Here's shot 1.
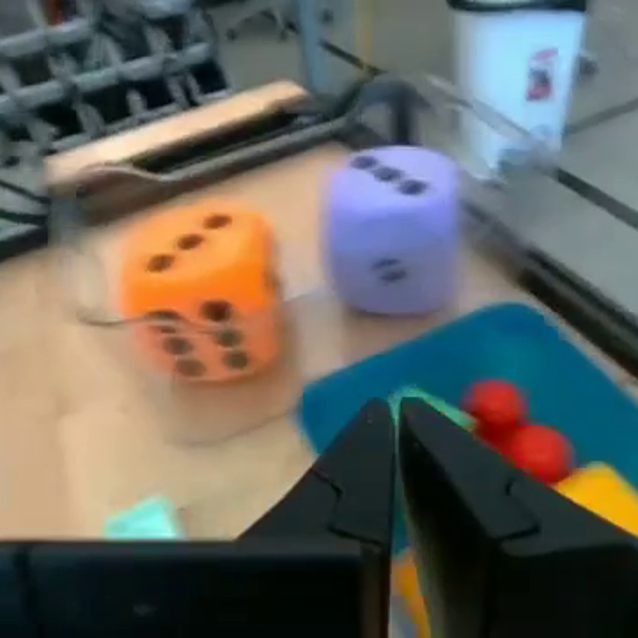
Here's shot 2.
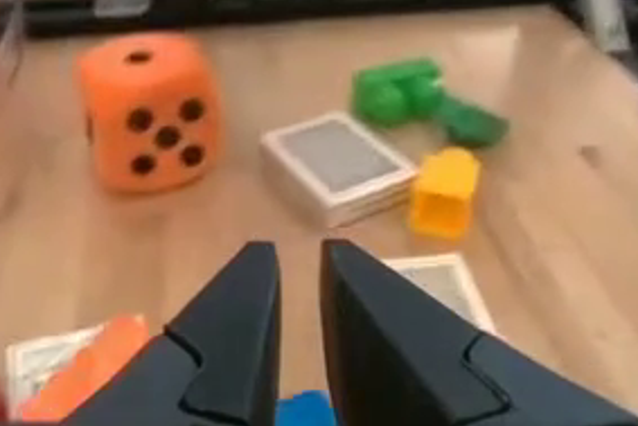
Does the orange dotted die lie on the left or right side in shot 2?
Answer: left
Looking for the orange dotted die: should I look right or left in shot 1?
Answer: left
